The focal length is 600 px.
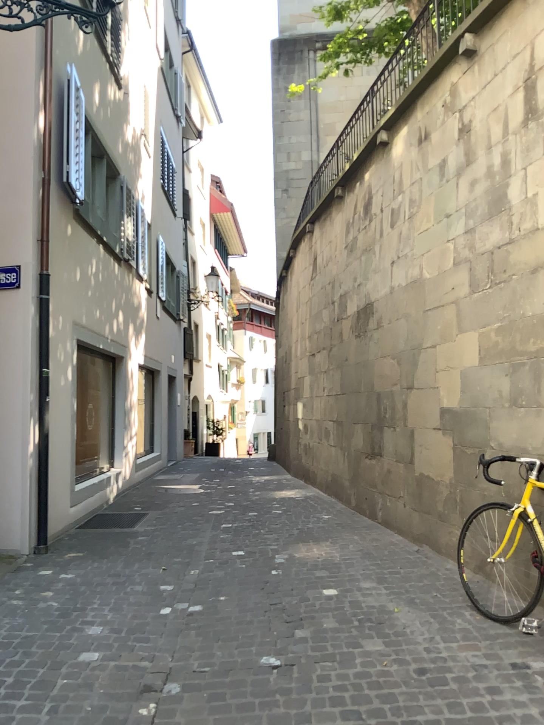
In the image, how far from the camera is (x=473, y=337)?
174 inches

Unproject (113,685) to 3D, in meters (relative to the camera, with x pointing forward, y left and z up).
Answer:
(2.86, 0.76, -1.54)

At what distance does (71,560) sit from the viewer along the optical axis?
488 centimetres

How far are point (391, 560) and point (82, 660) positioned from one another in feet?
8.07

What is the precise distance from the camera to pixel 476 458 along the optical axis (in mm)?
4379

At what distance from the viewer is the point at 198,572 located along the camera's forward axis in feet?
15.1

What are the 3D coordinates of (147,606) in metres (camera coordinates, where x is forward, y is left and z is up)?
(3.88, 0.81, -1.58)

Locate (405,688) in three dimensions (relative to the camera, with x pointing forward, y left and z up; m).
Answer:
(2.73, -0.60, -1.49)

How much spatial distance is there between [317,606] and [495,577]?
1.12m

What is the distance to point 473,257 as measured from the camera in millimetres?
4496

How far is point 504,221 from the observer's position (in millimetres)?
4098

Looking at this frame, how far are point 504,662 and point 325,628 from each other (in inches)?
38.3

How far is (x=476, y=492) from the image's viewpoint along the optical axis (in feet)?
14.3

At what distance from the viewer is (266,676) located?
2906 mm

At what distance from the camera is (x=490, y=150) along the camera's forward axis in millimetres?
4355
